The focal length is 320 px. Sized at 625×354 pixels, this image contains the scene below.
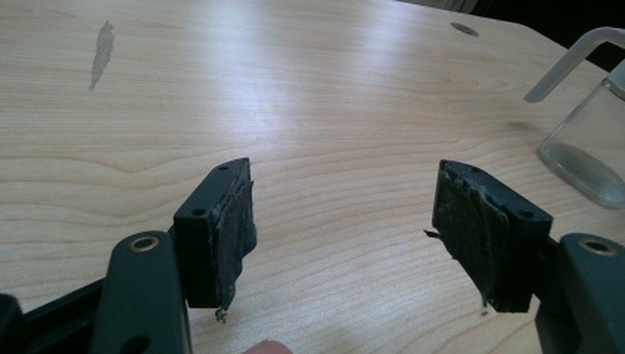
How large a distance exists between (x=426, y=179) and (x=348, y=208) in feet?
0.210

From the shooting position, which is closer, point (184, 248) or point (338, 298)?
point (184, 248)

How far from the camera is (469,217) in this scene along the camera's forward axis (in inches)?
3.23

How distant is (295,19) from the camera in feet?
1.075

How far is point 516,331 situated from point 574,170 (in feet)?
0.518

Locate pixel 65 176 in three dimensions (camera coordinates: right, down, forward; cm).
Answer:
(-10.2, 0.0, 13.1)

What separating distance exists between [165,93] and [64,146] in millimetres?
63

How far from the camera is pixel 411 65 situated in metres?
0.324

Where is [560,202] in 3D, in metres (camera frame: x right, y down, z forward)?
(0.171, 0.018, 0.218)

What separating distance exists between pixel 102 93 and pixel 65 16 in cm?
9.5

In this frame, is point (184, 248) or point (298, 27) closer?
point (184, 248)

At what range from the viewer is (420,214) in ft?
0.564

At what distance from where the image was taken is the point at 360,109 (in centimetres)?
23.4

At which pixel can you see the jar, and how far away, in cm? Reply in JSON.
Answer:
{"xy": [590, 140], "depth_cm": 22.1}

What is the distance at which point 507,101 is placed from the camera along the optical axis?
0.327 metres

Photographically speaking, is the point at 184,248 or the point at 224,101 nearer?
the point at 184,248

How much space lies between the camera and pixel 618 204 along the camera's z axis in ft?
0.738

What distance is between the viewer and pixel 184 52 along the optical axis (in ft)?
0.739
